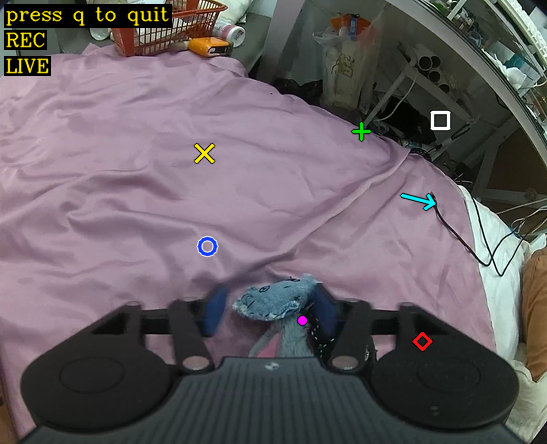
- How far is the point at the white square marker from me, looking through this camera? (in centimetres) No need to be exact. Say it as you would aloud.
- Sixty-nine centimetres
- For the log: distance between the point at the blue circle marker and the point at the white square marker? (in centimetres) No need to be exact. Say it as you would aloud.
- Ninety-one centimetres
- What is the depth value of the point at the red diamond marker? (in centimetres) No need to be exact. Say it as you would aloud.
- Six centimetres
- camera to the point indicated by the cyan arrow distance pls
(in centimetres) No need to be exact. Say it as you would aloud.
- Thirty-two centimetres
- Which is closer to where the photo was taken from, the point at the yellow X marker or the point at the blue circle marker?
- The point at the blue circle marker
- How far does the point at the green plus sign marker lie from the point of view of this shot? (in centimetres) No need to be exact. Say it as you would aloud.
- Thirty-three centimetres
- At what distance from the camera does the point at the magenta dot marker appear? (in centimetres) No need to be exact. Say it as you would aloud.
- Fourteen centimetres
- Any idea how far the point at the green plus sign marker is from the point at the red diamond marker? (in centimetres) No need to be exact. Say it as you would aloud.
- Thirty-three centimetres
